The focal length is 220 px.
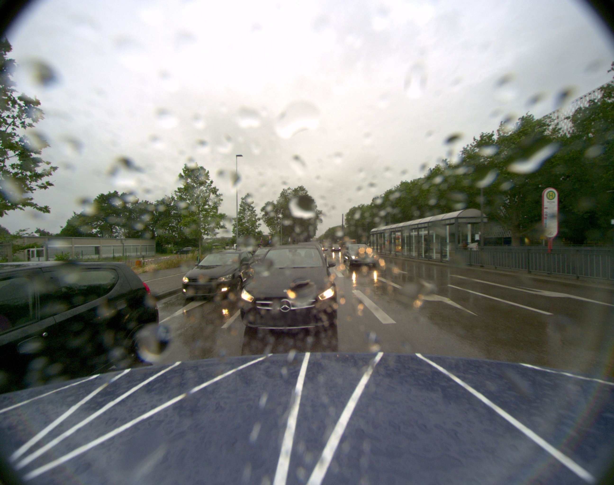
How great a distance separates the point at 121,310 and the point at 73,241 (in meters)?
49.7

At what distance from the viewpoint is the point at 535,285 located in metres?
7.27

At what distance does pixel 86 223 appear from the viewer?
54073mm

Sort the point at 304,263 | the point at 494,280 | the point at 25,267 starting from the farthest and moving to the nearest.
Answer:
the point at 25,267, the point at 494,280, the point at 304,263

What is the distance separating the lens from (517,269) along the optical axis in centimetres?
859

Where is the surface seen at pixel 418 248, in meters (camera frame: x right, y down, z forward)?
(8.27, 0.23, 16.18)

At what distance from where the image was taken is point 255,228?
1244 inches

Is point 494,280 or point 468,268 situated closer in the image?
point 494,280

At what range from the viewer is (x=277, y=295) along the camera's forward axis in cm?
354

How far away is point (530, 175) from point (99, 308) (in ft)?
140

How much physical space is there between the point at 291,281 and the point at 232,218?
28.8 meters

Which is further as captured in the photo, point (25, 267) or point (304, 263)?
point (25, 267)

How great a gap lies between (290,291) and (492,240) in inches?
3381

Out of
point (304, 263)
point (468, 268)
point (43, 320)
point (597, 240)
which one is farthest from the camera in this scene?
point (597, 240)

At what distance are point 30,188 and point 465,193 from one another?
42.7 m

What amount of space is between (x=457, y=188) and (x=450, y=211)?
9.16m

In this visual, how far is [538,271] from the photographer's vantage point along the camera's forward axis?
7837 mm

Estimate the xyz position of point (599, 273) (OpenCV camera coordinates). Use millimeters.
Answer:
(8333, 811, 6158)

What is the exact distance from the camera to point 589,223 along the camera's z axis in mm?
37026

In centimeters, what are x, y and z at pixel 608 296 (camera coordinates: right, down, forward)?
(773, 133, 554)

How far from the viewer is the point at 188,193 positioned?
1802 centimetres

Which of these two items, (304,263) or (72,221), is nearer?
(304,263)

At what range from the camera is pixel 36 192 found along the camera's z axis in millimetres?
7452
